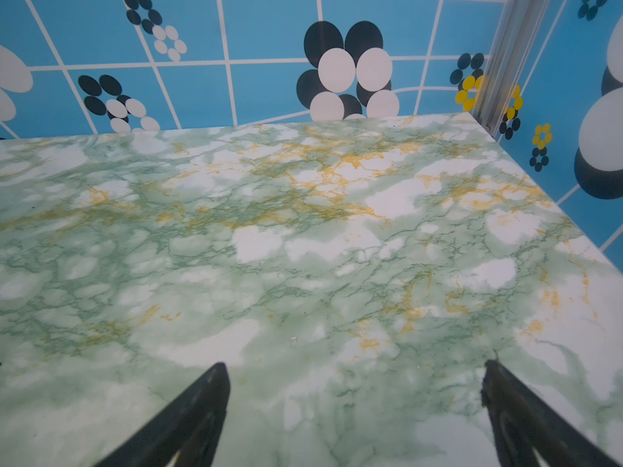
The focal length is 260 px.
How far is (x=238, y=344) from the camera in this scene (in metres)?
0.187

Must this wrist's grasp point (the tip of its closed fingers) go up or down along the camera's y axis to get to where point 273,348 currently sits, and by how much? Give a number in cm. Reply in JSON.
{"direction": "down", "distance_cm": 2.3}

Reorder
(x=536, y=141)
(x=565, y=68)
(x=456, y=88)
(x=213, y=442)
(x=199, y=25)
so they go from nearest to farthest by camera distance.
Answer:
(x=213, y=442)
(x=565, y=68)
(x=536, y=141)
(x=199, y=25)
(x=456, y=88)

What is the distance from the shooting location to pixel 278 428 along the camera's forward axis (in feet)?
0.500

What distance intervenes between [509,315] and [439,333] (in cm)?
5.8

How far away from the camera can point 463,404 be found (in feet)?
0.482

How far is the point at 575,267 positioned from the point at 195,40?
50.3cm

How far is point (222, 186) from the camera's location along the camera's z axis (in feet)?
1.003

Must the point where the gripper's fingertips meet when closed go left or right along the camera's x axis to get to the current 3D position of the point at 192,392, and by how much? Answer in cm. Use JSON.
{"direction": "left", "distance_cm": 4.8}

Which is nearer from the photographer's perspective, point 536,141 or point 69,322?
point 69,322

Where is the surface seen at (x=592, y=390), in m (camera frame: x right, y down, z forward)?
(0.176, 0.092, 0.142)

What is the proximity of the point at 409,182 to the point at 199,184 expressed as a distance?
0.239m

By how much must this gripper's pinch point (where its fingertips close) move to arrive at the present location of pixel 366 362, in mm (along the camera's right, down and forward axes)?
(23, 30, 74)

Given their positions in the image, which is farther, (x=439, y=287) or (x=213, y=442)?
(x=439, y=287)

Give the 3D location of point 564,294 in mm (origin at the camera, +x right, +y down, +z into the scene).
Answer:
(202, 46, 183)

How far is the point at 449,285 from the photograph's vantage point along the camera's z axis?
19.8cm

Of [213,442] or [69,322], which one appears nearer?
[213,442]

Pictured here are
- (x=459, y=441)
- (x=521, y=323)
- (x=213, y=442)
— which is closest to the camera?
(x=213, y=442)

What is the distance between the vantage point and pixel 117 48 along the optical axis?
1.245 ft

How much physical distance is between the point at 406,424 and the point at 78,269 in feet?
0.888

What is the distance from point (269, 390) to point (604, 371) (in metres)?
0.217

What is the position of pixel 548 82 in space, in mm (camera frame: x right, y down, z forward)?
(309, -184, 297)

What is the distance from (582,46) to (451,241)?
26.9cm

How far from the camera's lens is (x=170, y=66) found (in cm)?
39.3

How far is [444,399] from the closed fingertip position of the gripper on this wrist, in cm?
9.7

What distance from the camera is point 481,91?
40.6 centimetres

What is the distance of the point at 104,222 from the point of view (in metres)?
0.279
